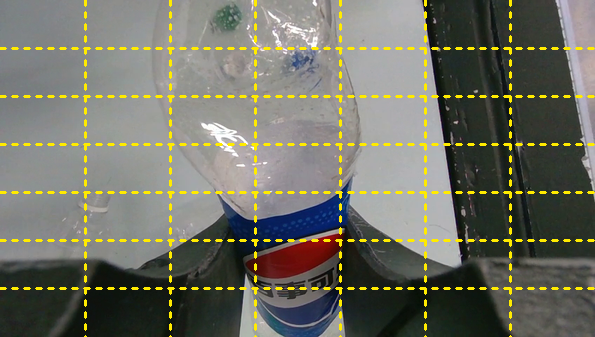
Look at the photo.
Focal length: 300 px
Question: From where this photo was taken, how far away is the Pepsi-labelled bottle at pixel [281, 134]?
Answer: Around 8.2 centimeters.

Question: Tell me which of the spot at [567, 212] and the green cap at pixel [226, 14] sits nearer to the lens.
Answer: That would be the green cap at pixel [226, 14].

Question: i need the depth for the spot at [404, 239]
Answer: The spot at [404, 239] sits about 32.5 centimeters away.

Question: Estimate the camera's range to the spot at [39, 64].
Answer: 44.8 centimeters, roughly.

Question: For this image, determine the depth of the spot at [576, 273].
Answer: Estimated at 3.3 centimeters.

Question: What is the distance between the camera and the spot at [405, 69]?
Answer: I'd estimate 33.8 centimeters.

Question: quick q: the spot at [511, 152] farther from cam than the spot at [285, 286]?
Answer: yes

